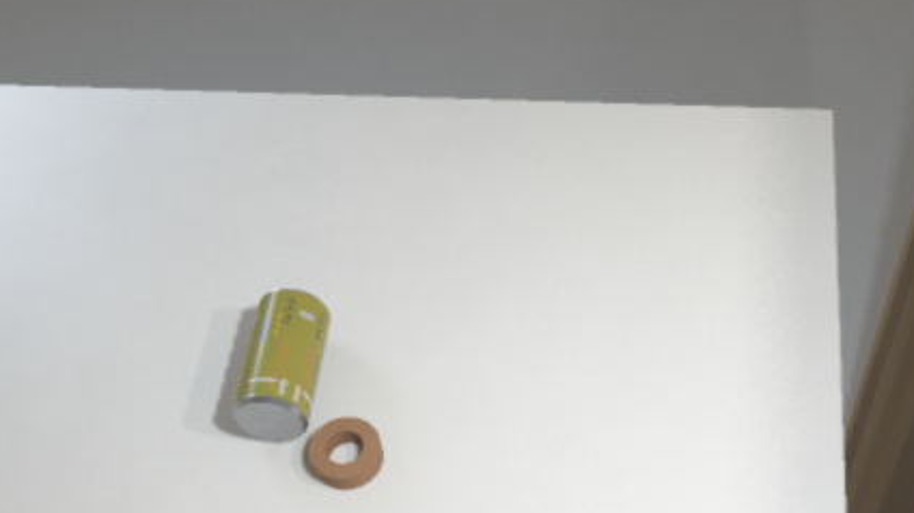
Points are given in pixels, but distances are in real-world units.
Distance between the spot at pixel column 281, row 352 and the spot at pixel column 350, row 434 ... 3.5 in
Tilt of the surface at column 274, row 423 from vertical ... 0°
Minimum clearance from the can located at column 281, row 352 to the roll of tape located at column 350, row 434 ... 0.3 in
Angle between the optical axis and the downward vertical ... 42°
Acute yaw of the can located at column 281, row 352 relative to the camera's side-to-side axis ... 84°
